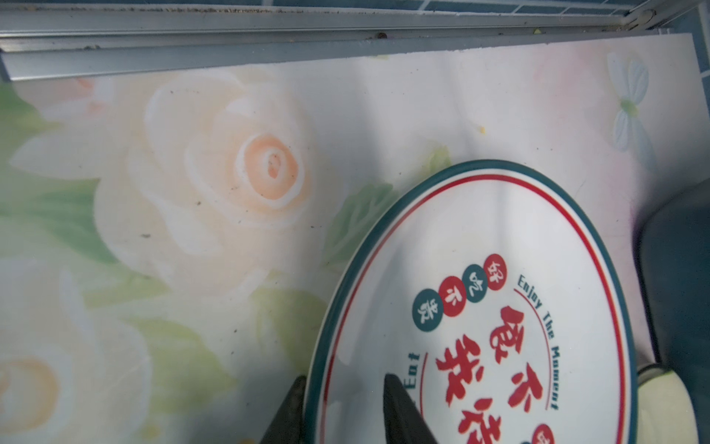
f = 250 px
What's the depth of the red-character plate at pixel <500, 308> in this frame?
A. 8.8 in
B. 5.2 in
B
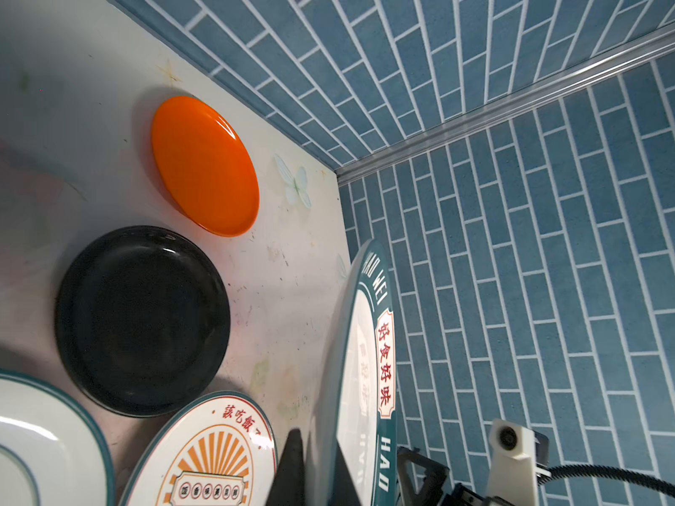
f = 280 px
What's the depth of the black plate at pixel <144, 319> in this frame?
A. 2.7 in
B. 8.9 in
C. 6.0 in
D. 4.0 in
B
